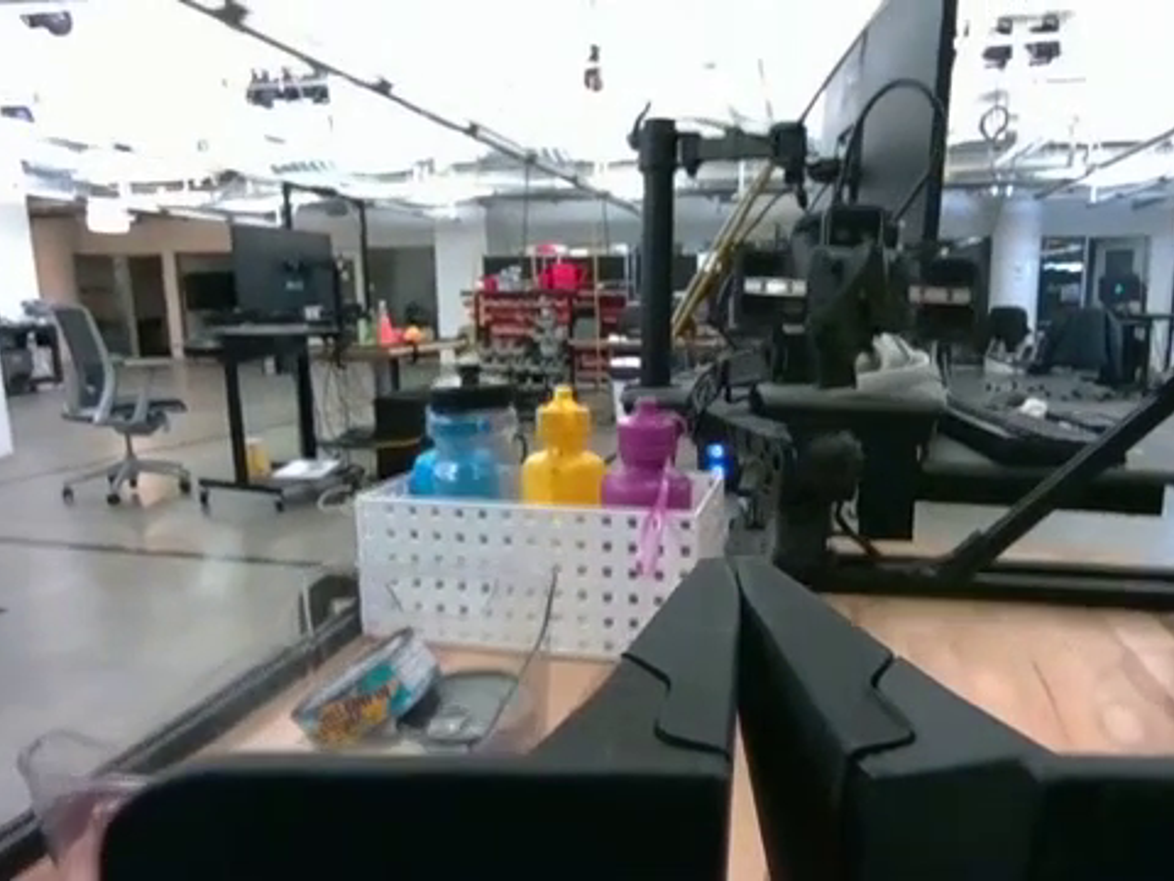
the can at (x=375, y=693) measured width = 4.1 centimetres
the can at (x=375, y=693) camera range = 44.8 centimetres
